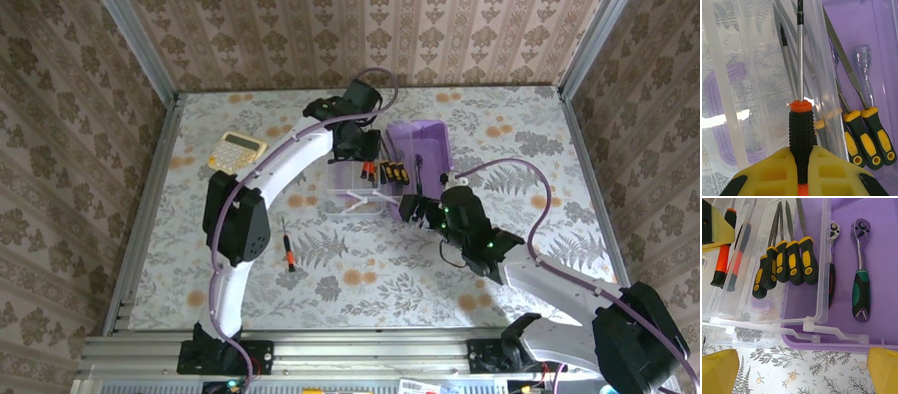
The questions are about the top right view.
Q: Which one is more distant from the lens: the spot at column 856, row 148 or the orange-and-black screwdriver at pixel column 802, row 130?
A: The spot at column 856, row 148
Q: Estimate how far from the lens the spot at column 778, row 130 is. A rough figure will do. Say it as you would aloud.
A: Twenty-two centimetres
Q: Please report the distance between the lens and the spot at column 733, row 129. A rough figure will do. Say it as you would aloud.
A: Twenty-one centimetres
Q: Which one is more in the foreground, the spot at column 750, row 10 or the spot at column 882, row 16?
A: The spot at column 750, row 10
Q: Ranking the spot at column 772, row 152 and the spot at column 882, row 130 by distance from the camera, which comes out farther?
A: The spot at column 772, row 152
